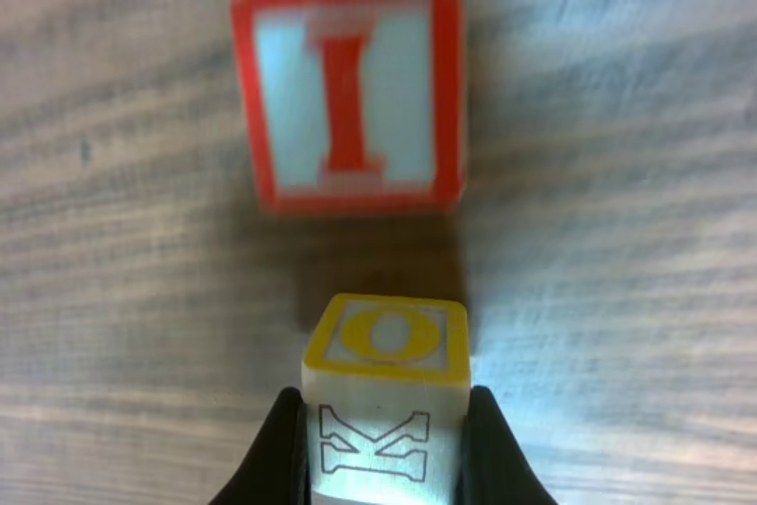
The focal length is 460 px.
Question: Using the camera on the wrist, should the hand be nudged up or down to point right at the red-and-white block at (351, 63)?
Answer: up

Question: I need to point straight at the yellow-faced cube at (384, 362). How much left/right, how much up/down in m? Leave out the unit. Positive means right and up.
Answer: (+0.002, +0.022)

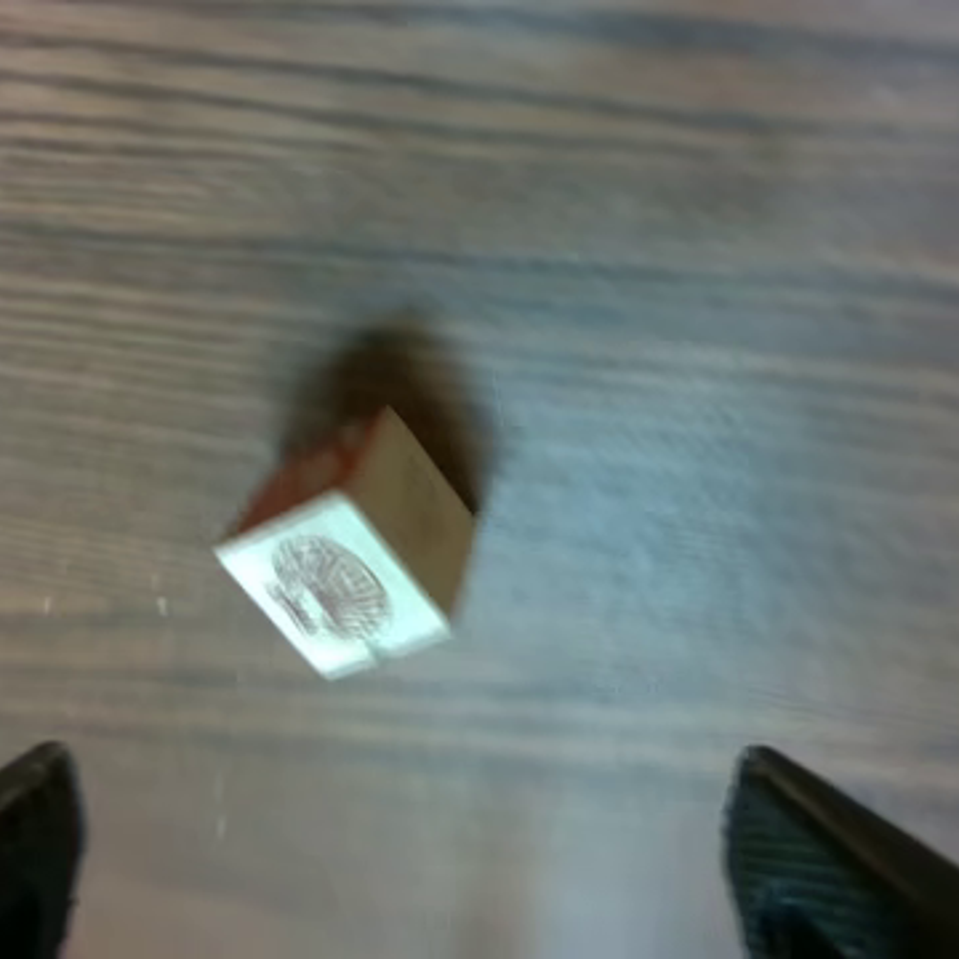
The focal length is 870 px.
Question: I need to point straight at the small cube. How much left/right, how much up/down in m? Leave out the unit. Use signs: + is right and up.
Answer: (-0.009, +0.005)

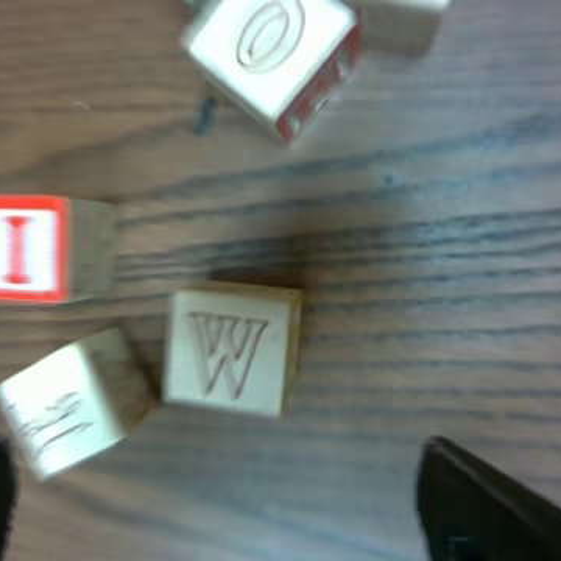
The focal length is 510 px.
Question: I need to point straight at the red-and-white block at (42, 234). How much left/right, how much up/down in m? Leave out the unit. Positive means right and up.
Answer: (-0.047, +0.025)

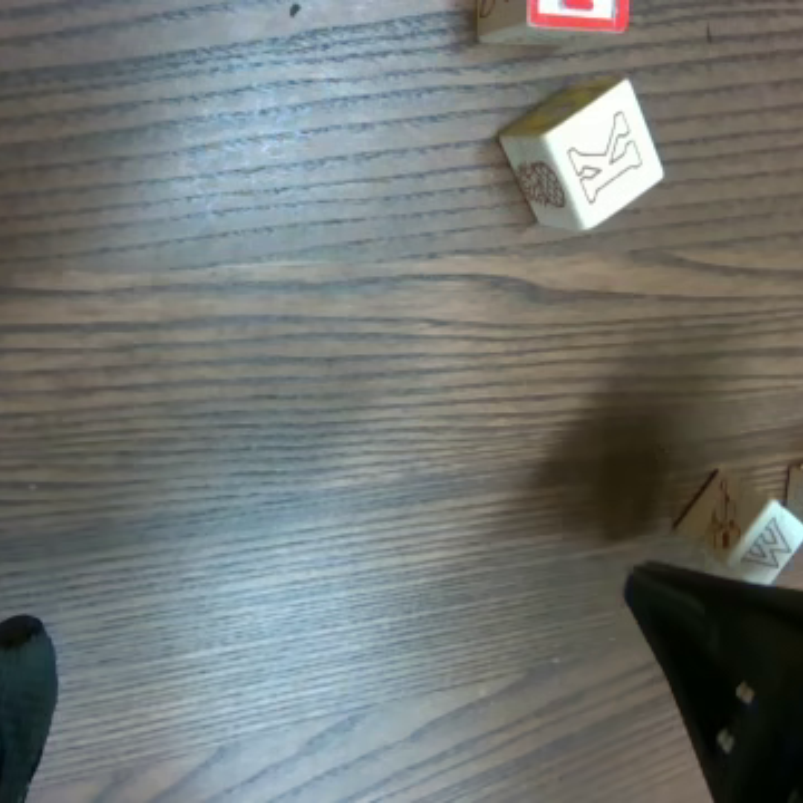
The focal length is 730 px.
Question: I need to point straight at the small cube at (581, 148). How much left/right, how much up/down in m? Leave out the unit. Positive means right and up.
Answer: (+0.043, +0.048)

